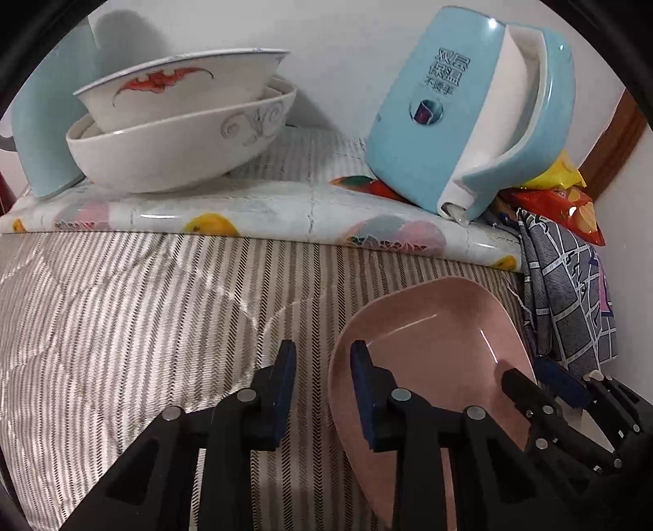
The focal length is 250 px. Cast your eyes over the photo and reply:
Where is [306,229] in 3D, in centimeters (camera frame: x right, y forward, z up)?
(-1.0, 15.4, 3.4)

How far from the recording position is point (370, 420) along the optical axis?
0.073m

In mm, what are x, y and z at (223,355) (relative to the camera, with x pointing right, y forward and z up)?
(-54, 125, -39)

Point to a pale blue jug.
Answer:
[45,123]

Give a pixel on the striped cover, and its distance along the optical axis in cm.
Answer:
[123, 306], 12.1 cm

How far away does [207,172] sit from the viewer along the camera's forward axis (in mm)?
137

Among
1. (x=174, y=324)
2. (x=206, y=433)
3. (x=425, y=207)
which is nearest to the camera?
(x=206, y=433)

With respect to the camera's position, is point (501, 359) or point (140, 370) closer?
point (140, 370)

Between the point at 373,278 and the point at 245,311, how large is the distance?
0.087 metres

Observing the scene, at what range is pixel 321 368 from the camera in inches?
5.24

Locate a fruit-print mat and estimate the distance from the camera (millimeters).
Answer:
(265, 217), 148 millimeters

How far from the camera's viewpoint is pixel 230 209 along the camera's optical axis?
14.4 centimetres

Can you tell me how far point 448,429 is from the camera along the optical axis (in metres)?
0.065

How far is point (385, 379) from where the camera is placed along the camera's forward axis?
0.090m

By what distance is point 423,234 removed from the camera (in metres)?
0.166

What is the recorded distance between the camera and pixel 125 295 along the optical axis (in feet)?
0.407

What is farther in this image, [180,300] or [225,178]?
[225,178]

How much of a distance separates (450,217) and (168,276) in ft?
0.716

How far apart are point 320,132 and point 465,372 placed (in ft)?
0.949

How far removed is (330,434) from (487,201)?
23.7 cm

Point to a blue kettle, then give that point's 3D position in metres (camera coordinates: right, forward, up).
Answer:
(449, 102), at (0.094, 0.132, 0.134)
